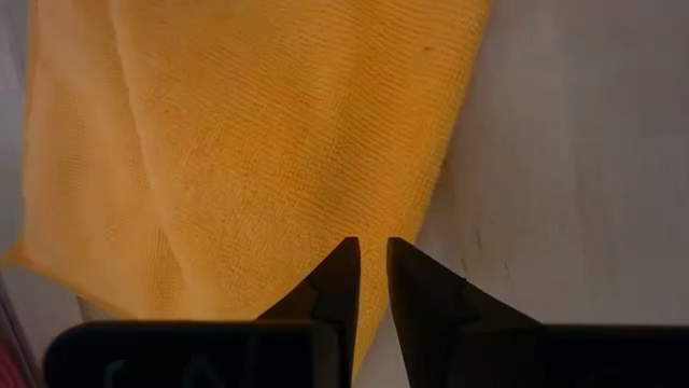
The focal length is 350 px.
Operator: In the picture from the camera on the wrist, what's the up/down difference between the cloth at (240,120) and the gripper's direction line?
Robot: Up: 3.6 cm
Operator: What lateral offset do the fingertips have to make up to be aligned with the cloth at (240,120)?
Robot: Left: 5.5 cm
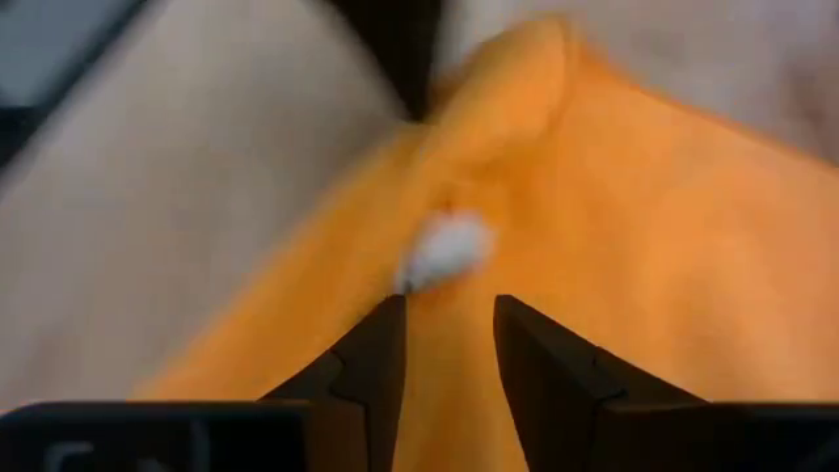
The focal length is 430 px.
Operator: In the picture from the camera on the wrist, what's the up/down difference between the orange towel at (662,216) and the gripper's direction line?
Robot: Up: 0.9 cm
Operator: What lateral offset do the fingertips have to make up to be aligned with the orange towel at (662,216)?
Robot: Right: 8.0 cm
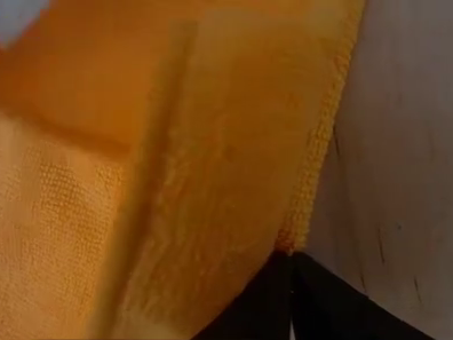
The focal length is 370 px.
Operator: In the picture from the camera on the wrist, what's the up/down difference between the small white label at (1,17) and the gripper's direction line?
Robot: Up: 7.5 cm
Operator: What lateral offset do the fingertips have to make up to be aligned with the small white label at (1,17)?
Robot: Left: 10.1 cm
